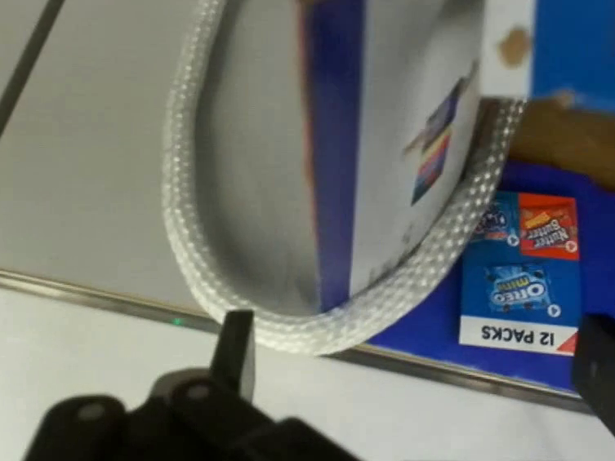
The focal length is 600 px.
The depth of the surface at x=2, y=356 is 230 mm.
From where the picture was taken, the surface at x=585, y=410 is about 234 mm away.
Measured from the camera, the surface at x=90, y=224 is 252 mm away.
